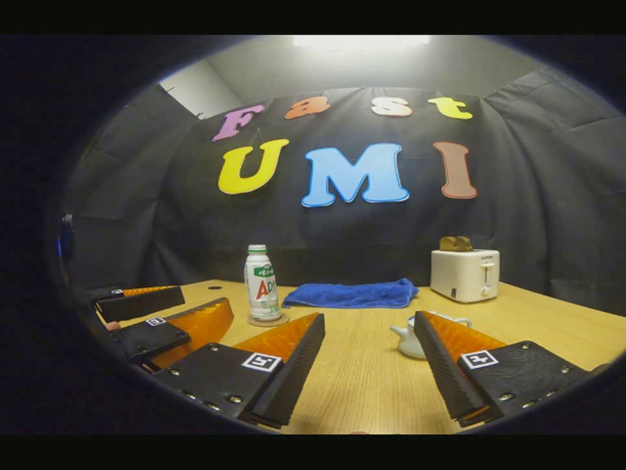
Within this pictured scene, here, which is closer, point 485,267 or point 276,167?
point 485,267

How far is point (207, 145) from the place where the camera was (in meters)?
0.943

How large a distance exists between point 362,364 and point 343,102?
3.458 feet

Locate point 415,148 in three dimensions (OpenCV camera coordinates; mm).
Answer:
(352, -368, 656)

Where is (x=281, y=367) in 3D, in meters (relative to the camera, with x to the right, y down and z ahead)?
(-0.016, 0.062, 0.074)

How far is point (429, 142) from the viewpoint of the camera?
0.645m

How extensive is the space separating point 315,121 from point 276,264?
2.265 feet

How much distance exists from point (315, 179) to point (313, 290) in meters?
0.432

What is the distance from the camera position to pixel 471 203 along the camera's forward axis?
1.937 ft

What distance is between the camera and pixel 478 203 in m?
0.583

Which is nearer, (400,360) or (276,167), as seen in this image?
(400,360)

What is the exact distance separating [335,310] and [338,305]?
0.025 m

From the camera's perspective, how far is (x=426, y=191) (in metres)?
0.629

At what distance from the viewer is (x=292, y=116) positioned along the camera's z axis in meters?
0.859

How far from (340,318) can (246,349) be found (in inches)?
14.37

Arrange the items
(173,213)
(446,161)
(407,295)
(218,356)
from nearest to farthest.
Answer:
(218,356)
(407,295)
(446,161)
(173,213)

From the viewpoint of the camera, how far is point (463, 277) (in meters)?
0.391

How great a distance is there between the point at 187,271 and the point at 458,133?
1332 mm

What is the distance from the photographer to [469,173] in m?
0.593

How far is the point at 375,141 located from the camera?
0.706 metres

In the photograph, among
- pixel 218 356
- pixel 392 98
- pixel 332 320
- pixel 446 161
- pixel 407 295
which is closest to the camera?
pixel 218 356

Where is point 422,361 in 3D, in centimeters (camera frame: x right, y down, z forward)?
(13.4, 18.2, 20.3)

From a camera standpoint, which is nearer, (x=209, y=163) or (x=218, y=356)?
(x=218, y=356)
